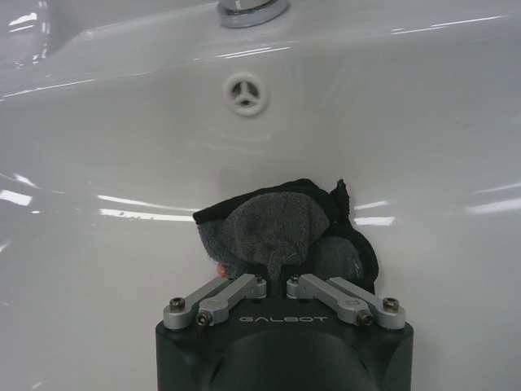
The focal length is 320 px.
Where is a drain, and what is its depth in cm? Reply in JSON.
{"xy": [245, 90], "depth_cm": 20.1}
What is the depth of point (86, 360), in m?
0.221
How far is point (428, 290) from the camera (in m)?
0.193
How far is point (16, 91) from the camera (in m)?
0.244
